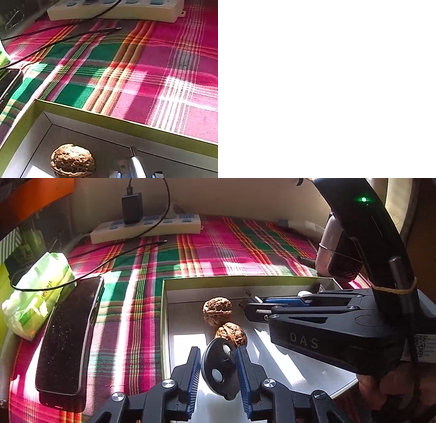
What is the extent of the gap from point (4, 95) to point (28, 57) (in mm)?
72

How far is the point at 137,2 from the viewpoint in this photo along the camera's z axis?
28.6cm

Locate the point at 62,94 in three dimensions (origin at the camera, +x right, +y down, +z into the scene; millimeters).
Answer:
(-50, 4, 205)

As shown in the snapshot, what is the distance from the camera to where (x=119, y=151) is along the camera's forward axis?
0.14m

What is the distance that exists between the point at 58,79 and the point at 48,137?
0.266ft

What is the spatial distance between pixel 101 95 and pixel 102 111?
0.02 meters

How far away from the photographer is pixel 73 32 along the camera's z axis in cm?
31.1

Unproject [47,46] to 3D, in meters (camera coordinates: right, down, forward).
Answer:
(-0.089, -0.063, 0.270)

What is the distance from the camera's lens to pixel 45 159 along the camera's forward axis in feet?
0.50

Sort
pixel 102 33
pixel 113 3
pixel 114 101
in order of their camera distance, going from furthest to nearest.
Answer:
1. pixel 113 3
2. pixel 102 33
3. pixel 114 101

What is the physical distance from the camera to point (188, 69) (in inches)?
7.44

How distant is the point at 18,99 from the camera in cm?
22.1

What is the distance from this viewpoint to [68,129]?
0.549 feet

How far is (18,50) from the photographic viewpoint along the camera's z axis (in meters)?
0.32

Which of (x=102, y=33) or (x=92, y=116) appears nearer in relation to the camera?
(x=92, y=116)

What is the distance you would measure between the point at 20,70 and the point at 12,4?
27.9 centimetres

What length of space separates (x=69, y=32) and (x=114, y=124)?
0.23m

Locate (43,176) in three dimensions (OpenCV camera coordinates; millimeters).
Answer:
(-55, 68, 141)

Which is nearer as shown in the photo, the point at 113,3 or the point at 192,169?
the point at 192,169

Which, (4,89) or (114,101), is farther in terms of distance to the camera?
(4,89)

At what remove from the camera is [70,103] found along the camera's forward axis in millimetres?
192

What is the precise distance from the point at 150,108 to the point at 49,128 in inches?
3.71

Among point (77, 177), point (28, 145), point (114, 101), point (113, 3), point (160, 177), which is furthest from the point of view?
point (113, 3)
